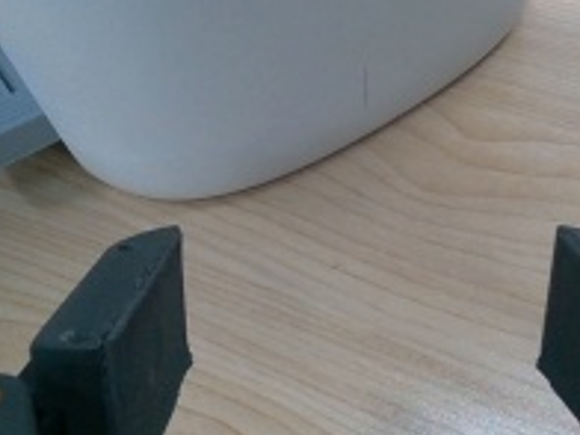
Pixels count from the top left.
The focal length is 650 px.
excess range of the spot at pixel (99,238) relative to the spot at pixel (332,403) ... 1.8 inches.
camera depth of the spot at pixel (244,294) ... 6.5 inches.
the spot at pixel (383,220) vs the spot at pixel (507,7) closest ... The spot at pixel (383,220).
the spot at pixel (377,54) camera distance ... 6.8 inches.
